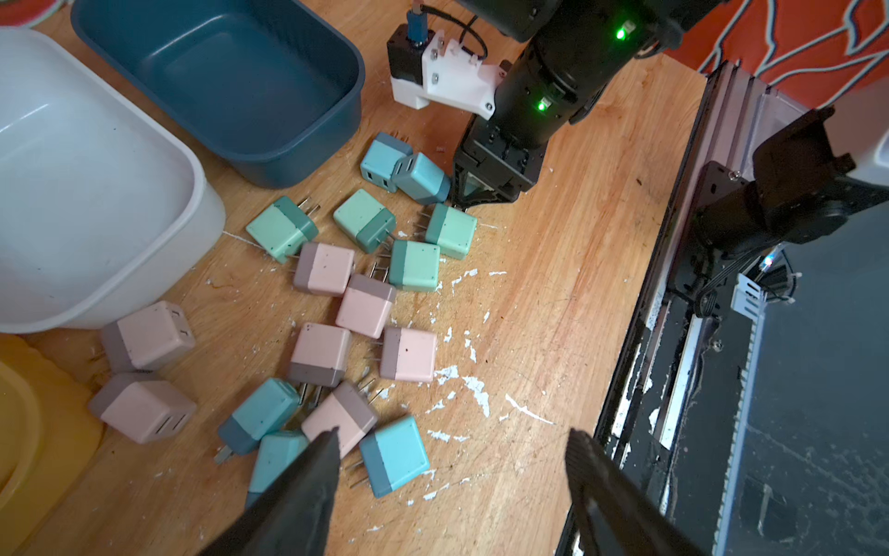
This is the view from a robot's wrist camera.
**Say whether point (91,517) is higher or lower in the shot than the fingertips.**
lower

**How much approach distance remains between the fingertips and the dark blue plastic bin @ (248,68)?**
348 mm

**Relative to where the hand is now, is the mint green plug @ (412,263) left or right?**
left

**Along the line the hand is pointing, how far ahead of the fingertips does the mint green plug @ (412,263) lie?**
198 mm

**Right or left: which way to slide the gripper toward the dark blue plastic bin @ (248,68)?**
left

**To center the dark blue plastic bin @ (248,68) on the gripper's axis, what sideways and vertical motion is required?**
227 mm to the left, 119 mm up

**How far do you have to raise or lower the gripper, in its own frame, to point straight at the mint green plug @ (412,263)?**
38 mm down

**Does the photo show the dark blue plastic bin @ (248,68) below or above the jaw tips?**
above

